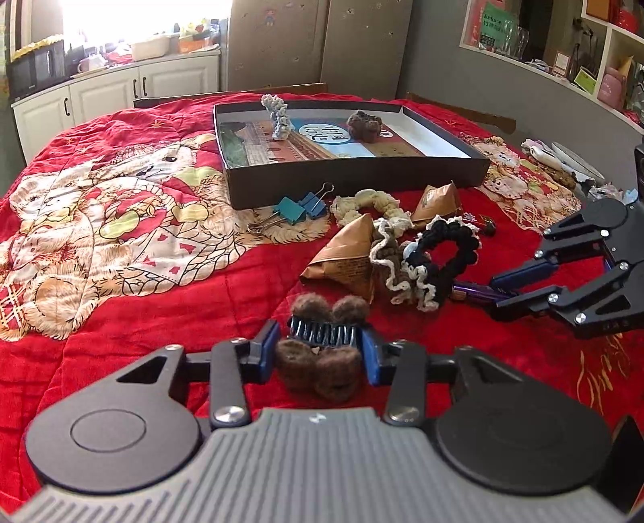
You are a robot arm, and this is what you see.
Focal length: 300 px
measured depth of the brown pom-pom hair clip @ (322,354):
5.3 in
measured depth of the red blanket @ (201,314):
6.7 in
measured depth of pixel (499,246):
10.2 in
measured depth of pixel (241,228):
9.2 in
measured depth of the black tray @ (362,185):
11.1 in
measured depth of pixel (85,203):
9.3 in
